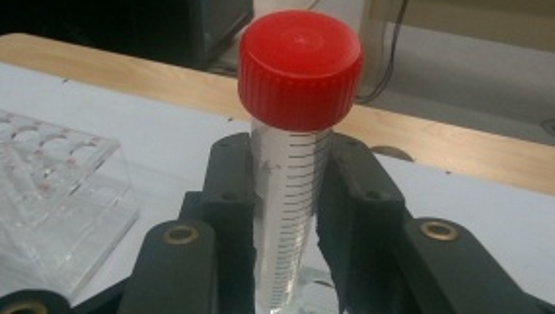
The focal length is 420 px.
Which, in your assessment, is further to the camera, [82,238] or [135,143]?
[135,143]

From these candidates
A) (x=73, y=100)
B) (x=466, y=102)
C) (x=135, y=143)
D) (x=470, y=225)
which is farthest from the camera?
(x=466, y=102)

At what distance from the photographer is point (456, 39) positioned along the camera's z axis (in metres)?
2.21

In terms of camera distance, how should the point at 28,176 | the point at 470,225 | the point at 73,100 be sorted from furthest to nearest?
the point at 73,100 > the point at 470,225 > the point at 28,176

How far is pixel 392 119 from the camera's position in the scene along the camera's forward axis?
45.6cm

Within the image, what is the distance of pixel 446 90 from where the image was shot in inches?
71.66

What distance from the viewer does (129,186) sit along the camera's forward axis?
29.2 cm

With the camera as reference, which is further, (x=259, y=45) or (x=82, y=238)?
(x=82, y=238)

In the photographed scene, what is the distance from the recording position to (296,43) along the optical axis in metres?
0.06

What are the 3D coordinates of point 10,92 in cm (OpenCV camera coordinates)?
(-28.4, -6.8, 43.6)

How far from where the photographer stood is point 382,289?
8.2 cm

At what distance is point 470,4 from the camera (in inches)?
52.92

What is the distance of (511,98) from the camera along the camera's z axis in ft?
5.88

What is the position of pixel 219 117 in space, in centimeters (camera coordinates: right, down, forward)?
(-5.7, -3.8, 41.2)

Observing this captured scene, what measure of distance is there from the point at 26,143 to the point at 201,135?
0.16m

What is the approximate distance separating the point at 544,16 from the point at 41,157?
1.47m

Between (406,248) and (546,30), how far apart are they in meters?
1.53

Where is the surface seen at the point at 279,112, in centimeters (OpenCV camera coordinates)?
(0.0, -0.7, 6.2)

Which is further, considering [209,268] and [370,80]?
[370,80]

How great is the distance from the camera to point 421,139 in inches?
17.04

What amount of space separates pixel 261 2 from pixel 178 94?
211.4 centimetres

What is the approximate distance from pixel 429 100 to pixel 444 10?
458 millimetres

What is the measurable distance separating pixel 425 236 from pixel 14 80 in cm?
50.4
